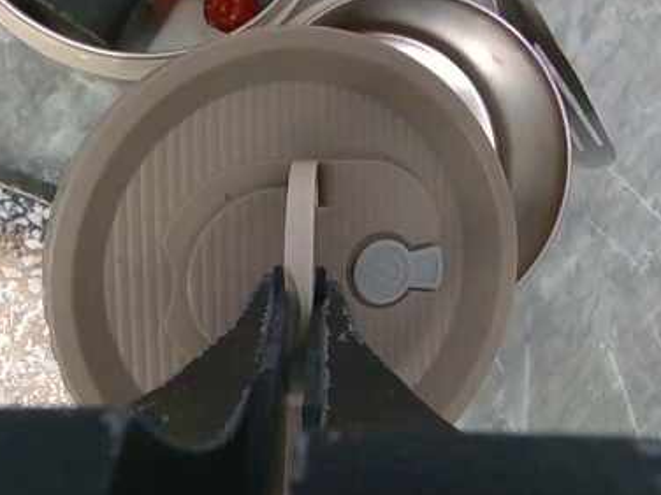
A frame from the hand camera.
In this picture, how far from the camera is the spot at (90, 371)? 0.147 metres.
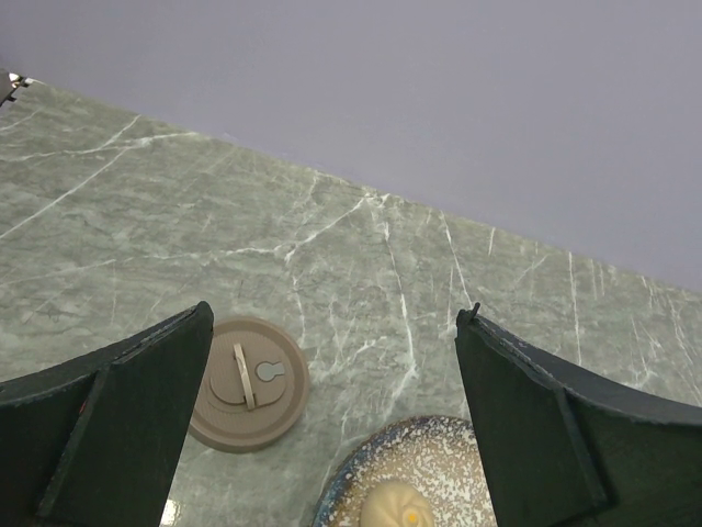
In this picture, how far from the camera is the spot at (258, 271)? 0.453 metres.
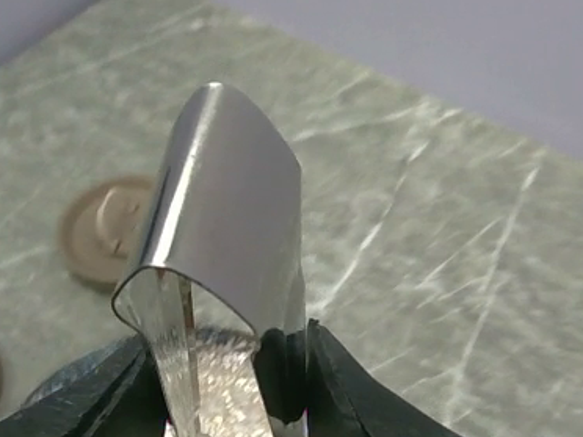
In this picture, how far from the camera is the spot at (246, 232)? 0.115 metres.
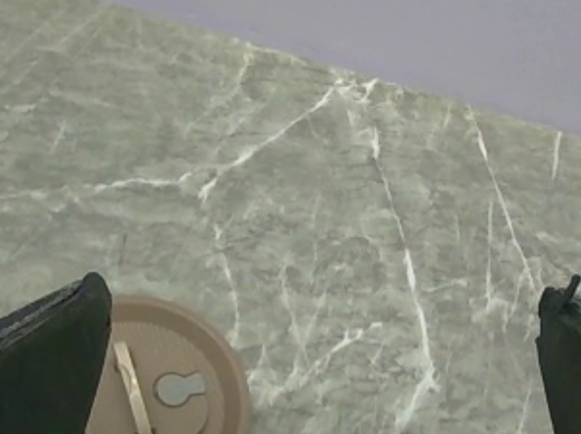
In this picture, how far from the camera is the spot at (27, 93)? 0.487 metres.
